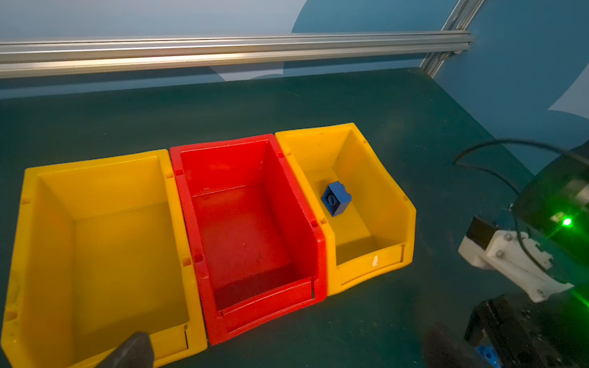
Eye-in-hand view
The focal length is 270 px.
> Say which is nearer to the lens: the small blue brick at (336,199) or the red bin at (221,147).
The red bin
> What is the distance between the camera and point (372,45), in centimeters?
Roughly 53.9 centimeters
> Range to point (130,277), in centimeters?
Roughly 26.7 centimeters
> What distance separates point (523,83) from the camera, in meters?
Roughly 0.558 meters
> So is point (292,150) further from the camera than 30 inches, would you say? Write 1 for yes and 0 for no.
0
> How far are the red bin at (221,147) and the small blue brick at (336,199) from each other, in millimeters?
Roughly 159 millimeters
